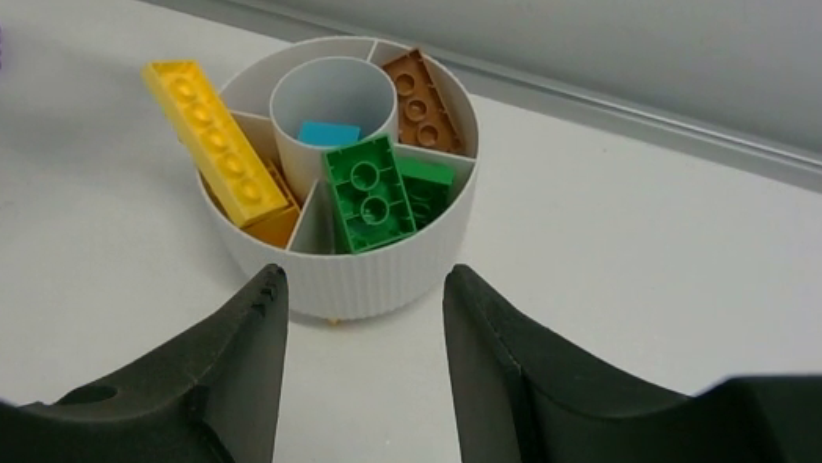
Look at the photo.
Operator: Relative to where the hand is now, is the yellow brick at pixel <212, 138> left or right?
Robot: Left
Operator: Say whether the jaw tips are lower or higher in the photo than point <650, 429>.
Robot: Higher
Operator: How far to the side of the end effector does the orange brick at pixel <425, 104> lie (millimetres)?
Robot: 33 millimetres right
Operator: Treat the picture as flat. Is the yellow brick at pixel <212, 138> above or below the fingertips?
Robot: Above
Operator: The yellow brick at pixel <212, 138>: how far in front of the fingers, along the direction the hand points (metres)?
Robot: About 0.146 metres
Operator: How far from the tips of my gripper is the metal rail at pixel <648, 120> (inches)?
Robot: About 15.4 inches
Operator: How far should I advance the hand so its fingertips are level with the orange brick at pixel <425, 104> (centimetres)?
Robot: About 18.7 centimetres
